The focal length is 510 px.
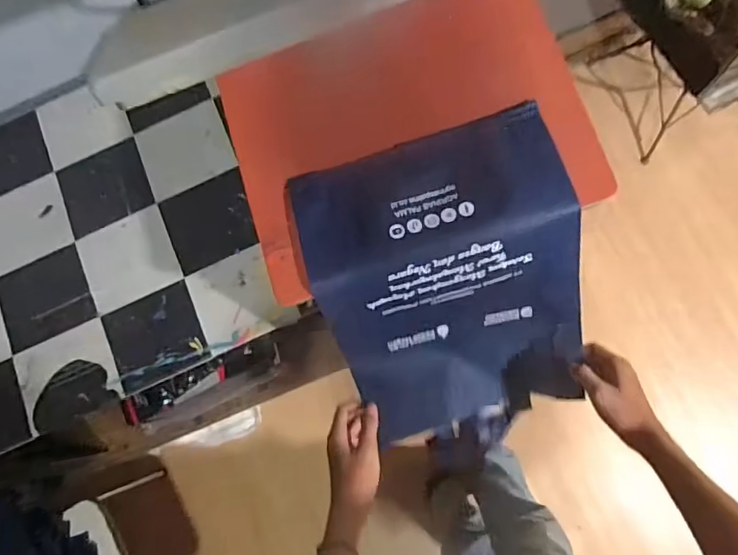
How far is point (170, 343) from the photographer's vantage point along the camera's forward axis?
2.413 ft

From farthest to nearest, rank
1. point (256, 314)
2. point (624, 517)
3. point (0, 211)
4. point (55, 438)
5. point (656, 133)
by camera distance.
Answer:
1. point (656, 133)
2. point (624, 517)
3. point (55, 438)
4. point (0, 211)
5. point (256, 314)

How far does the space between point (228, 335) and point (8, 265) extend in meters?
0.36

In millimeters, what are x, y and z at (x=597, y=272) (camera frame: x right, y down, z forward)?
(691, -15, 1546)

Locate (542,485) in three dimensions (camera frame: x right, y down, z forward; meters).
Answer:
(0.471, 0.565, 1.392)

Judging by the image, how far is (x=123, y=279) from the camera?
767mm

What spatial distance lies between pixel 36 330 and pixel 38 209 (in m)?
0.20

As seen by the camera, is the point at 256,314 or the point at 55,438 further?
the point at 55,438

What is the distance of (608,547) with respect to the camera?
135.1 centimetres

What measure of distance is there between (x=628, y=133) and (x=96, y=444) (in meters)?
1.68

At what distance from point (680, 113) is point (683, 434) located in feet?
2.89

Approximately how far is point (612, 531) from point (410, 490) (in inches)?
21.33

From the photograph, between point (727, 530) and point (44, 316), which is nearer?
point (727, 530)

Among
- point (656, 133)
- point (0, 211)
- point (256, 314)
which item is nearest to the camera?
point (256, 314)

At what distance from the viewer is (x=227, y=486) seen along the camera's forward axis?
148.2 centimetres

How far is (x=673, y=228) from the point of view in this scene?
1468 mm

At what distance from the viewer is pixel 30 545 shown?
3.479ft

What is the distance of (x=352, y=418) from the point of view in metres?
0.64

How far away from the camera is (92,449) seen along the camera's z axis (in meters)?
1.18

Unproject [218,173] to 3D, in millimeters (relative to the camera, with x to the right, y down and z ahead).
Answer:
(-233, -161, 792)

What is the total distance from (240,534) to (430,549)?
22.13 inches

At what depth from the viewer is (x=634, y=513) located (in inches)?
52.70

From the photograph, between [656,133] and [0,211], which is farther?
[656,133]
